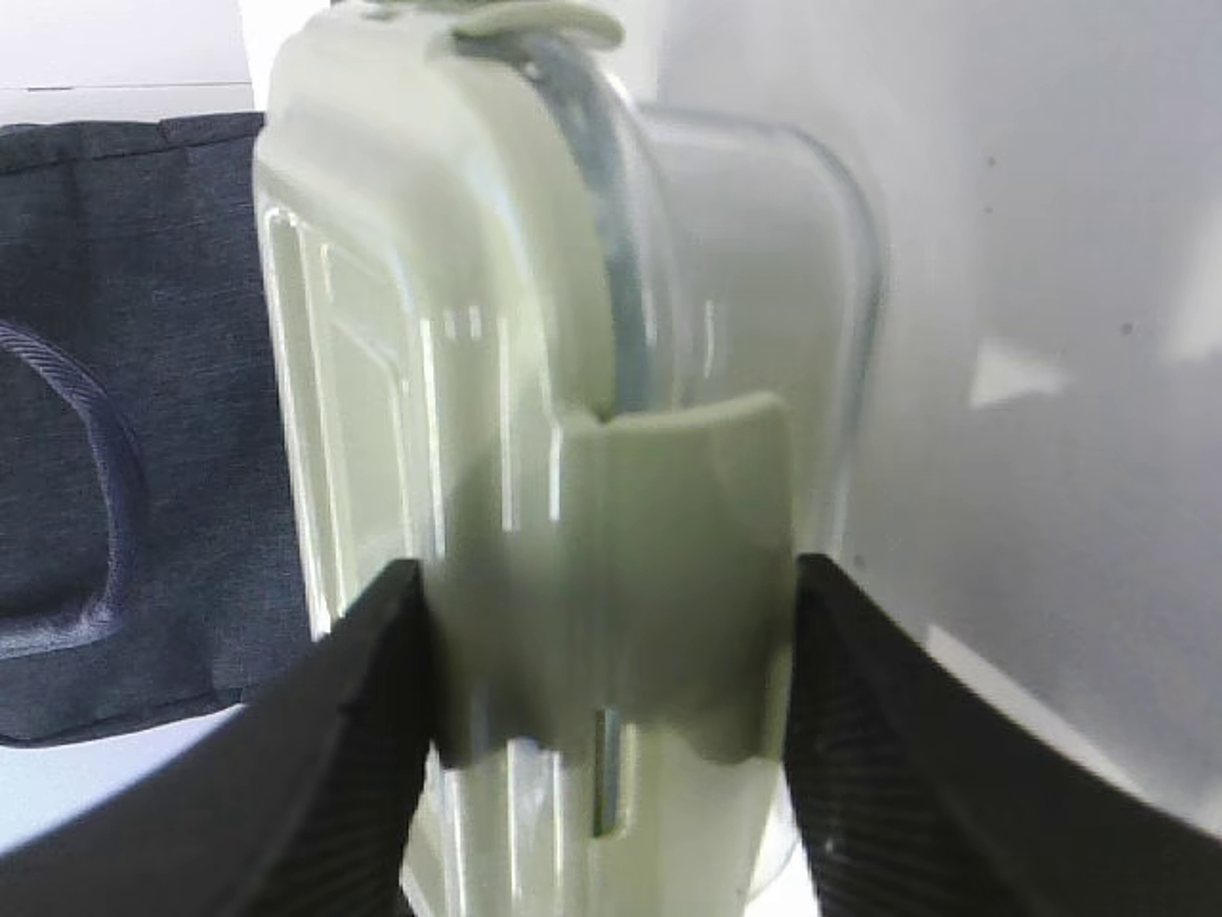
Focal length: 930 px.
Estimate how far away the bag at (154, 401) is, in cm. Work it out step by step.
True size ≈ 22.8 cm
Edges: (154, 125), (154, 723)
Size in the image = 723 − 125 = 598 px
Distance = focal length × true size / size in the image = 930 × 22.8 / 598 = 35.5 cm
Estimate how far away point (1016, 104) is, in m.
0.097
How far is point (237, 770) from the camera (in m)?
0.073
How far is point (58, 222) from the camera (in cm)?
34.4
